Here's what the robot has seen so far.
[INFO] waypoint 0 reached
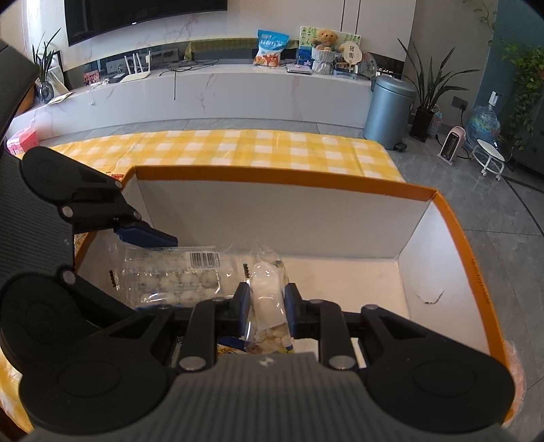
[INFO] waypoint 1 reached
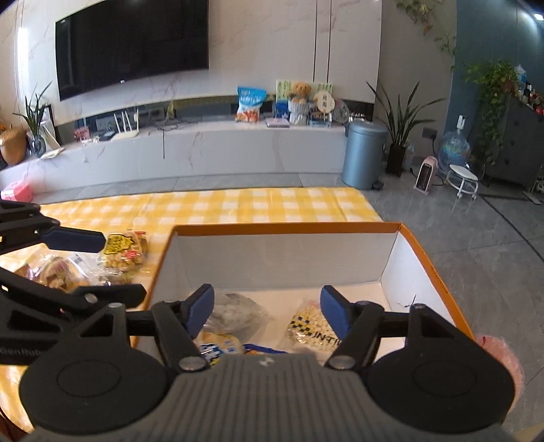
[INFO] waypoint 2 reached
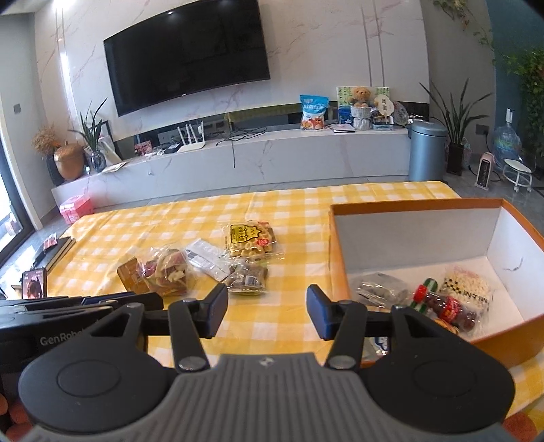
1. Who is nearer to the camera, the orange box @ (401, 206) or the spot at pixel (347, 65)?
the orange box @ (401, 206)
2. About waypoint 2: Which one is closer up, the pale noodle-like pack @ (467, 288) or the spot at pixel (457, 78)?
the pale noodle-like pack @ (467, 288)
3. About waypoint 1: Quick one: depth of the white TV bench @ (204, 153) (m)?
1.485 m
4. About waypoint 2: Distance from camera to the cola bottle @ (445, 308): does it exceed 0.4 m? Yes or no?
no
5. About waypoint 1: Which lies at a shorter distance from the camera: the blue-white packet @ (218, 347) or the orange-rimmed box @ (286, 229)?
the blue-white packet
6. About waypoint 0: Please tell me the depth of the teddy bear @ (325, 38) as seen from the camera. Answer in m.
1.162 m
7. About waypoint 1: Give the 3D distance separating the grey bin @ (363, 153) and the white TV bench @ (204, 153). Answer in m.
0.955 m
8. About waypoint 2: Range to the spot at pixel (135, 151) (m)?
1.854 m
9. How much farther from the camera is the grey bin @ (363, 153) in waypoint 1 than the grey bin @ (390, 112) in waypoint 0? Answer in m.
0.216 m
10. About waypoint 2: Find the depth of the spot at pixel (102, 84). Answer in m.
1.476 m
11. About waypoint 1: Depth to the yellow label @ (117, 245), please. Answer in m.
0.376 m
